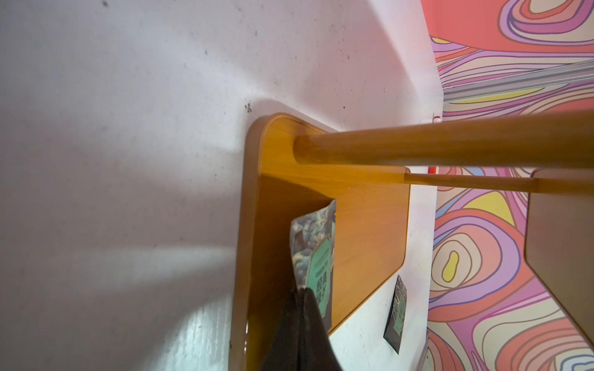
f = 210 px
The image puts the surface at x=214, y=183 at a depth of 0.089 m.
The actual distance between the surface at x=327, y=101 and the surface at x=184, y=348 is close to 0.152 m.
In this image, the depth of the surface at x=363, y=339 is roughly 0.231 m.
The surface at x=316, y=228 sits 0.114 m from the camera.
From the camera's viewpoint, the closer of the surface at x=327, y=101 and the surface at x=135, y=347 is the surface at x=135, y=347.
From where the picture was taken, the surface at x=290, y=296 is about 0.086 m away.
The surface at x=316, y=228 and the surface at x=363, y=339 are 0.193 m apart.
